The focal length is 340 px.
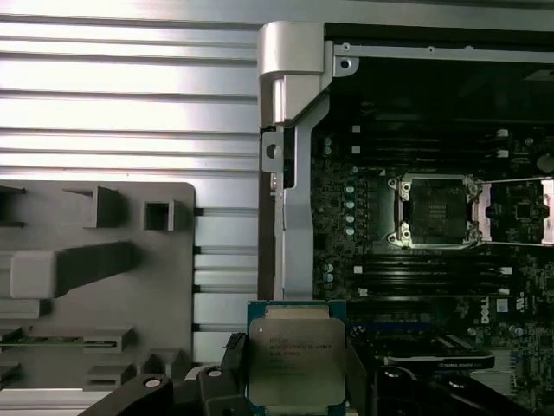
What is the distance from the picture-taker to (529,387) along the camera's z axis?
345mm

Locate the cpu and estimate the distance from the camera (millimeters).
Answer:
(296, 359), 151 millimeters

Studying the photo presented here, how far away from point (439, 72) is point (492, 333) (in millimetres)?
270

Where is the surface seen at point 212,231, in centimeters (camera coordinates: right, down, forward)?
(-6.6, 2.0, 35.7)

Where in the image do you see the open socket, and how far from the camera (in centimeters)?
[434,211], 34.6 centimeters

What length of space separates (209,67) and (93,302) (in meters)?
0.271

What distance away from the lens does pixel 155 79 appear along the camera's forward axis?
0.360 metres

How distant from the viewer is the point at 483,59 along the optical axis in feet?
0.654

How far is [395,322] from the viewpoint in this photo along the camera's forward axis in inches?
13.42

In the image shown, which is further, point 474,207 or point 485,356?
point 474,207

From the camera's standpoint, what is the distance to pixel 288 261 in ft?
0.621

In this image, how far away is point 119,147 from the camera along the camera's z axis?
35.7 cm

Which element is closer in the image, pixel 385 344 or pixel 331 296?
pixel 385 344

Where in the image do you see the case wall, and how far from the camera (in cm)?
(290, 217), 19.6 cm

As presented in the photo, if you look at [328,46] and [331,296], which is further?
[331,296]

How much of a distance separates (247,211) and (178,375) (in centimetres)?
17.3

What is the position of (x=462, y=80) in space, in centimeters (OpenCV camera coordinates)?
(13.5, -9.6, 24.6)

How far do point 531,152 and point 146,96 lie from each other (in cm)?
40.7

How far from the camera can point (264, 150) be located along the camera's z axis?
206 millimetres

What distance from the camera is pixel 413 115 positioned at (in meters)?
0.339
